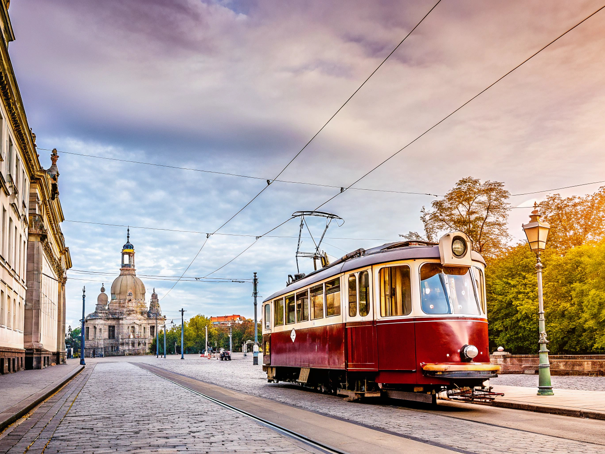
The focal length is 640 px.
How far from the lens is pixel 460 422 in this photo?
1040 cm

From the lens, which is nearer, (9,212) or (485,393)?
(485,393)

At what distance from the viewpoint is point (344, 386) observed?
15.7m

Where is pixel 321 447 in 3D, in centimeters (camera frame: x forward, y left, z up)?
(796, -23, -274)

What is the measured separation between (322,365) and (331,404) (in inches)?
88.5

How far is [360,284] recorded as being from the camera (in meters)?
14.3

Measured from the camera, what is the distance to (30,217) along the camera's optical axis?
1633 inches

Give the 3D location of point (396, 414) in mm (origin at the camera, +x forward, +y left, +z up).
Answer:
(11858, -1751, -3470)

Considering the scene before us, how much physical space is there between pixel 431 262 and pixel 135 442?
716 cm

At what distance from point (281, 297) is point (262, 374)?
12281 mm

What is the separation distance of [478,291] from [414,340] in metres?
1.91

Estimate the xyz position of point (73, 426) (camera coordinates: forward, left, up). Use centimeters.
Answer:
(1012, 358, -313)

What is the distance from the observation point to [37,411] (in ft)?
41.0

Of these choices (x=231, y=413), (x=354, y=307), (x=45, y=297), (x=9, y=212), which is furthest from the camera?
(x=45, y=297)

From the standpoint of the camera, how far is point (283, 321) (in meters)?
20.4

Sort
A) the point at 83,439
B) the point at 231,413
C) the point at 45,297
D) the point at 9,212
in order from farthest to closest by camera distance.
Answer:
the point at 45,297
the point at 9,212
the point at 231,413
the point at 83,439

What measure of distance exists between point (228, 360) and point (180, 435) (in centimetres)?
5804

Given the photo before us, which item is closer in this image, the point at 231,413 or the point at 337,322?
the point at 231,413

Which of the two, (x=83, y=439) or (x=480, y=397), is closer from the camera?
(x=83, y=439)

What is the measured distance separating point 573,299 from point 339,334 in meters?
26.2

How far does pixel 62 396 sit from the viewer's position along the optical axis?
16940mm

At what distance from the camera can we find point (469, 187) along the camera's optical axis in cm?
4300

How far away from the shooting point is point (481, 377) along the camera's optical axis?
12309mm
